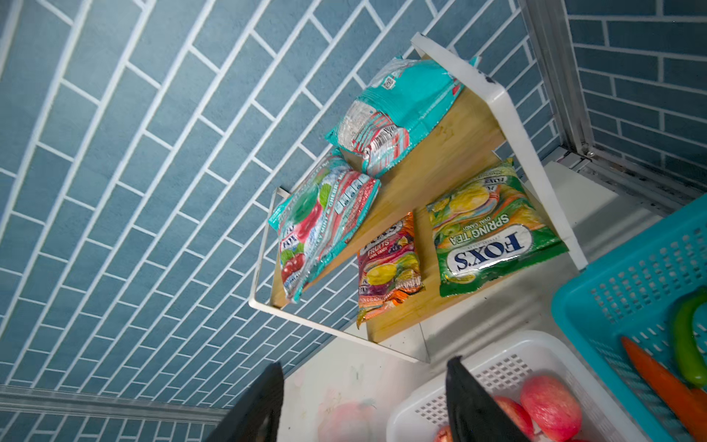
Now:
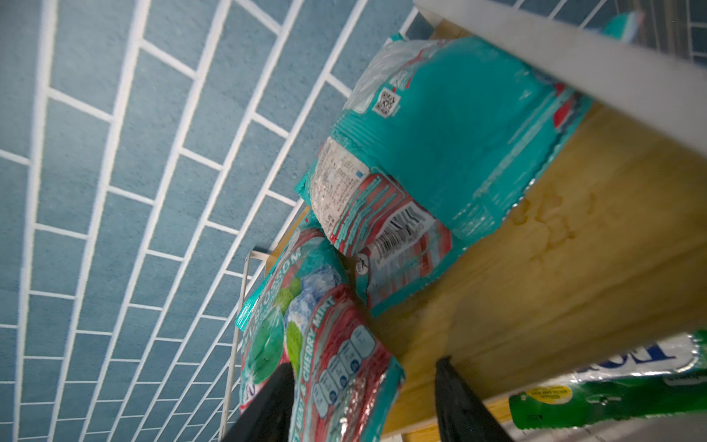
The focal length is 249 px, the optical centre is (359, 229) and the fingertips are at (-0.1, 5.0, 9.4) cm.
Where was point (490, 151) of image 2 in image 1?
[428, 102]
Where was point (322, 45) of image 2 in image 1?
[354, 55]
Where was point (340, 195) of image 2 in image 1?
[360, 122]
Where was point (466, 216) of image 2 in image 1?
[415, 127]
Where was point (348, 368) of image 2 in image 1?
[356, 188]
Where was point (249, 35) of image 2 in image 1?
[313, 40]
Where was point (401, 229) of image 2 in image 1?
[387, 133]
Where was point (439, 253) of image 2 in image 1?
[403, 146]
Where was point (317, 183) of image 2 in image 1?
[345, 121]
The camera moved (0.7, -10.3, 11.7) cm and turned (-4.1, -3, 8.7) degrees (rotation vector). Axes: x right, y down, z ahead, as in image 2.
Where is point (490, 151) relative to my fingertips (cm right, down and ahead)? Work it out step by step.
Same point in image 1: (428, 102)
Lens distortion: small, but non-square pixels can throw off triangulation
Estimated depth ≈ 9.0 cm
Right of the camera = (x − centre x) × depth / focal length = (490 − 359) × 9.0 / 249 = 4.7 cm
Down from the camera = (y − centre y) × depth / focal length = (151 − 229) × 9.0 / 249 = -2.8 cm
Offset = (right, down, depth) − fingertips = (4.7, -2.8, 9.0) − (-0.1, 5.0, 9.4) = (4.8, -7.8, -0.4) cm
Would the fingertips close on that exact spot? no
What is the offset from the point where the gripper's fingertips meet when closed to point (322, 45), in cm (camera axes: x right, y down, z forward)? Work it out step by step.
Same point in image 1: (354, 55)
Lens distortion: small, but non-square pixels can throw off triangulation
Estimated depth ≈ 21.2 cm
Right of the camera ≈ -3.2 cm
Down from the camera ≈ -14.7 cm
Offset = (right, down, depth) − fingertips = (-3.2, -14.7, 21.2) − (-0.1, 5.0, 9.4) = (-3.1, -19.7, 11.8) cm
Would the fingertips close on that exact spot? no
